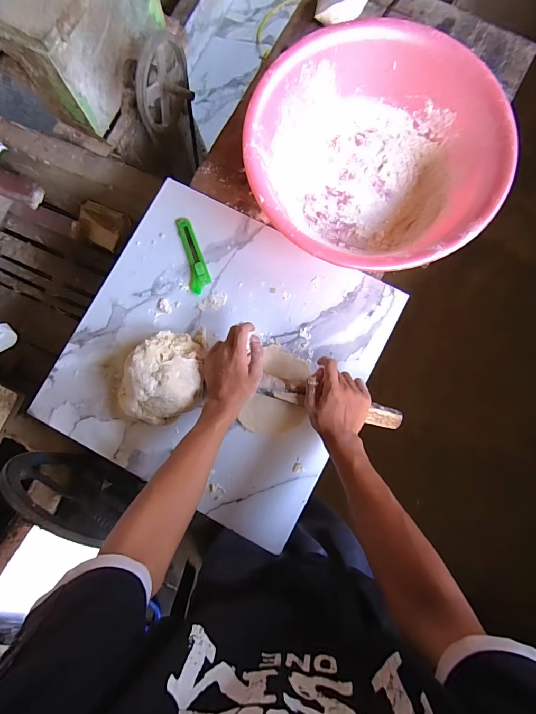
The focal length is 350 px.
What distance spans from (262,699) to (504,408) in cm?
183.9

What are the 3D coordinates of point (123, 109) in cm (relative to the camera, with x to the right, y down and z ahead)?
(-35.9, -61.8, 88.1)

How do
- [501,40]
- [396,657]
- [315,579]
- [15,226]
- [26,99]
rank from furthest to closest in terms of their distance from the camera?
1. [26,99]
2. [15,226]
3. [501,40]
4. [315,579]
5. [396,657]

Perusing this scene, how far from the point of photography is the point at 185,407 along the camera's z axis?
560 mm

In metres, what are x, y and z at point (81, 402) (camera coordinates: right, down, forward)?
(-0.325, 0.079, 0.617)

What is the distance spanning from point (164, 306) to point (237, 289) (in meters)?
0.133

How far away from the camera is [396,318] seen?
2.018 feet

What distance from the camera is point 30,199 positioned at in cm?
81.8

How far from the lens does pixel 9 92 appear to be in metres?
1.343

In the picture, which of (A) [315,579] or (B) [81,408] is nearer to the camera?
(A) [315,579]

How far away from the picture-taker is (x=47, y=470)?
2.733 feet

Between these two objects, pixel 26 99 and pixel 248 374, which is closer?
pixel 248 374

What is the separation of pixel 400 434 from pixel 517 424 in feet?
2.005

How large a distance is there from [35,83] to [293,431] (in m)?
0.932

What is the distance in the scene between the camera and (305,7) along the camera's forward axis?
2.337 feet

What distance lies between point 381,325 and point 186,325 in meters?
0.342

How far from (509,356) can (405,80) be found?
1.518m

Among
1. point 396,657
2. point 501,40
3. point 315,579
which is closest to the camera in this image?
point 396,657

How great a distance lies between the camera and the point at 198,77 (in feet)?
5.263

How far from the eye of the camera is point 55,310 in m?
1.042

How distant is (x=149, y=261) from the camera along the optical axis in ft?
2.107

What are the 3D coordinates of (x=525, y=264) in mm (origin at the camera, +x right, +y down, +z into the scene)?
(1234, -443, 1695)

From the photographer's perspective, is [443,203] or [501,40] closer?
[443,203]
